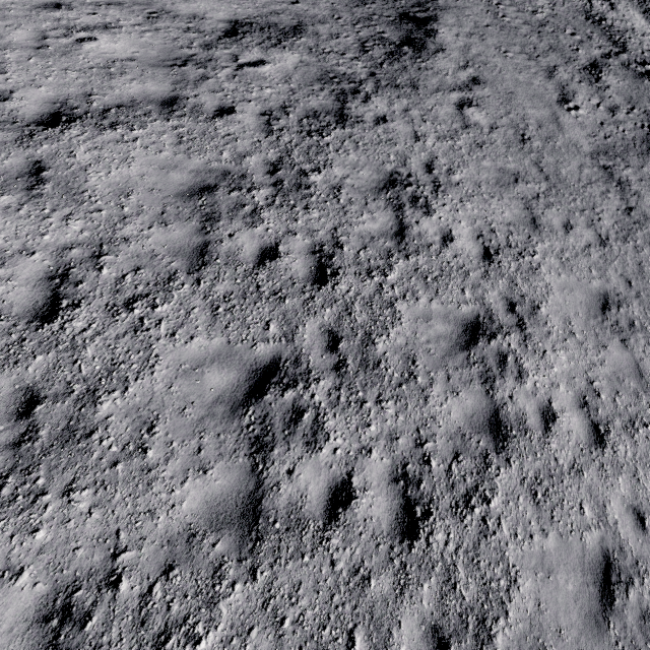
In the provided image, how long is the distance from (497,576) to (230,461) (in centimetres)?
395

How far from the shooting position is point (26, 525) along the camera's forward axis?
11.5 ft

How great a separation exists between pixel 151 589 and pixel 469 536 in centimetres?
406

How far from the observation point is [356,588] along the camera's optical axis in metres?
3.98

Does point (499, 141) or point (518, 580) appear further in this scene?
point (499, 141)

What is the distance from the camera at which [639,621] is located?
4.62m

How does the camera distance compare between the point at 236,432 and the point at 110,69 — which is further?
the point at 110,69

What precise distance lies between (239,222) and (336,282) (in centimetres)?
215

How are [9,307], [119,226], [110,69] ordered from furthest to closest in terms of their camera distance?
1. [110,69]
2. [119,226]
3. [9,307]

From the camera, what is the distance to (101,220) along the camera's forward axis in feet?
17.7

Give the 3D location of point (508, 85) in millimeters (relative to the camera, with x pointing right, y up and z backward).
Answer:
(6548, 8544, -11609)

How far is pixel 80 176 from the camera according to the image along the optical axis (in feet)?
18.7

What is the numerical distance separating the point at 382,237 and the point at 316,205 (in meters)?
1.54

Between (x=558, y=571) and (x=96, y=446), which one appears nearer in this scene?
(x=96, y=446)

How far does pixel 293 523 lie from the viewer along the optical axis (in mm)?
4125

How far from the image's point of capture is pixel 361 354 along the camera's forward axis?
5.46 meters

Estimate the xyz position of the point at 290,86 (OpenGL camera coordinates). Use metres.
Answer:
(-0.89, 6.25, -8.53)

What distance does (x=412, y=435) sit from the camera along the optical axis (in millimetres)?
5047

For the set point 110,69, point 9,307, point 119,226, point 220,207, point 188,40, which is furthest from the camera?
point 188,40

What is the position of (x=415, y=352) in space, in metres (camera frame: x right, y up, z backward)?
(1.61, -0.49, -5.75)

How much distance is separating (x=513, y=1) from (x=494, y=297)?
683 inches

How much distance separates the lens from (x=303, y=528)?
412 cm

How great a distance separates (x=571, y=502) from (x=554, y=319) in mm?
3615
